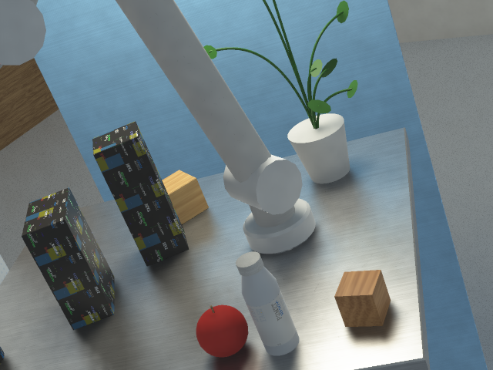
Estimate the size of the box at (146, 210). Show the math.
True span ≈ 21.4 cm
Endpoints: (111, 131), (167, 257)
Apparent span = √((167 − 111)² + (257 − 131)²) = 138 px
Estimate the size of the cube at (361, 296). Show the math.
True span ≈ 6.6 cm
Endpoints: (361, 270), (363, 326)
Apparent span = √((363 − 361)² + (326 − 270)²) = 56 px
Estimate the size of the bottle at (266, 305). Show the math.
True span ≈ 13.3 cm
Endpoints: (245, 254), (286, 353)
Apparent span = √((286 − 245)² + (353 − 254)²) = 107 px
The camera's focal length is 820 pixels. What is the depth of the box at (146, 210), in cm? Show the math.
Distance from the camera = focal length × true span / apparent span = 820 × 21.4 / 138 = 127.2 cm
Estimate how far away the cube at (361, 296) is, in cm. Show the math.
Distance from the camera = focal length × true span / apparent span = 820 × 6.6 / 56 = 96.6 cm
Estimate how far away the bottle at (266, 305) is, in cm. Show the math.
Distance from the camera = focal length × true span / apparent span = 820 × 13.3 / 107 = 101.9 cm
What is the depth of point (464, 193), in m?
2.74
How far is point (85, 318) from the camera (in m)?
1.18
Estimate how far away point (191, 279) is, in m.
1.20
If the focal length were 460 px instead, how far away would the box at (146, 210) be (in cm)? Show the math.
Distance from the camera = focal length × true span / apparent span = 460 × 21.4 / 138 = 71.3 cm
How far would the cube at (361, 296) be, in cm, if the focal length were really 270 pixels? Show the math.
Distance from the camera = focal length × true span / apparent span = 270 × 6.6 / 56 = 31.8 cm
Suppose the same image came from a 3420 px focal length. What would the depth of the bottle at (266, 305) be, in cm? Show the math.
Distance from the camera = focal length × true span / apparent span = 3420 × 13.3 / 107 = 425.1 cm
